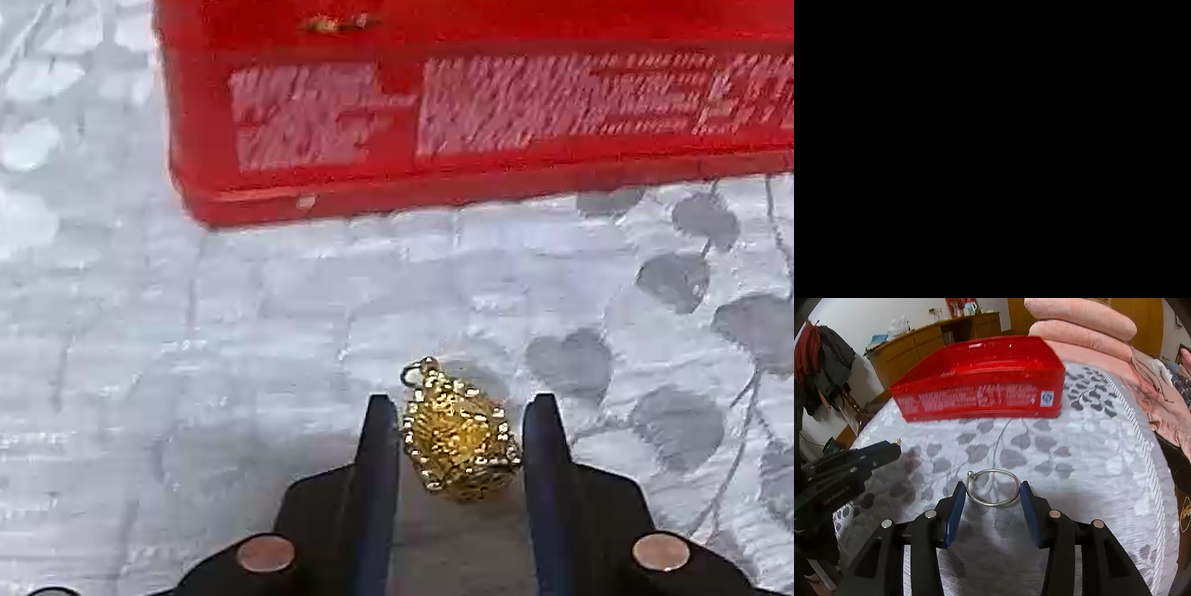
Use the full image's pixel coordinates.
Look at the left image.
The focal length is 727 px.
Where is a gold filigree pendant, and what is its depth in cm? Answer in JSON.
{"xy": [461, 449], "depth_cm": 13.1}
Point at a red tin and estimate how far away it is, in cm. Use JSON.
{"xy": [544, 122], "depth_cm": 18.4}
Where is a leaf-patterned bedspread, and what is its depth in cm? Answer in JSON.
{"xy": [13, 323], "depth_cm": 15.1}
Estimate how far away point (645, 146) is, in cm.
20.1
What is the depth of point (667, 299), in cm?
18.6
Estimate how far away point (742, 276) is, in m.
0.20
